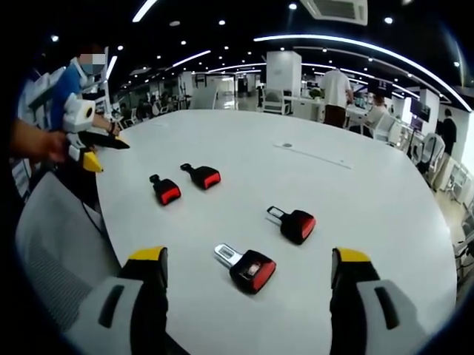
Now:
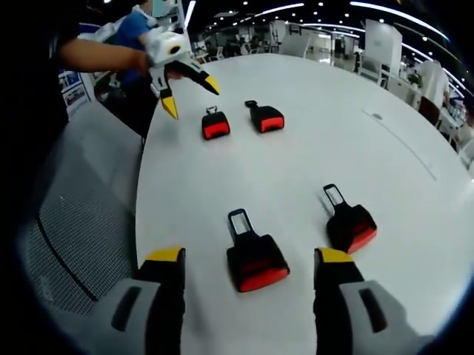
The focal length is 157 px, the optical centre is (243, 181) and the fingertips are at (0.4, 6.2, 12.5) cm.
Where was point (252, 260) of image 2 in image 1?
[248, 265]
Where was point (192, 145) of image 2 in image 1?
[153, 212]
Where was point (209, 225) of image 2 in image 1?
[202, 261]
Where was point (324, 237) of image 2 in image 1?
[284, 239]
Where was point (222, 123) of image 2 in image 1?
[173, 188]
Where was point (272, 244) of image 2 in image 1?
[256, 253]
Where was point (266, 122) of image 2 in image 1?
[208, 180]
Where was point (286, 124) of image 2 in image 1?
[221, 177]
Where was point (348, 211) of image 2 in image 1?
[290, 217]
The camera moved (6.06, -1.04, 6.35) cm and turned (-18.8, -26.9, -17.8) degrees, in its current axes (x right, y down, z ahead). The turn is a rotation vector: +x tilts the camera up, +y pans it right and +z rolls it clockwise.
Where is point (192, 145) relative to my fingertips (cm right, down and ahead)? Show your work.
Match in image 1: (153, 212)
Lens distortion: too large to triangulate
Estimated depth ≈ 28.5 cm
Right of the camera ≈ -9.9 cm
Down from the camera ≈ -6.9 cm
From the fingertips = (right, down, depth) - fingertips = (-9.9, -6.9, 28.5) - (0.4, 6.2, 12.5) = (-10.3, -13.1, 16.0) cm
Would closing now pinch that exact spot? no
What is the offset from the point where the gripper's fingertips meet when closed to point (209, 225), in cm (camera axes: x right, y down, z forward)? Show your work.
Match in image 1: (202, 261)
Lens distortion: too large to triangulate
Estimated depth ≈ 17.9 cm
Right of the camera ≈ -4.0 cm
Down from the camera ≈ 5.3 cm
From the fingertips = (right, down, depth) - fingertips = (-4.0, 5.3, 17.9) - (0.4, 6.2, 12.5) = (-4.4, -0.9, 5.4) cm
Would closing now pinch that exact spot? no
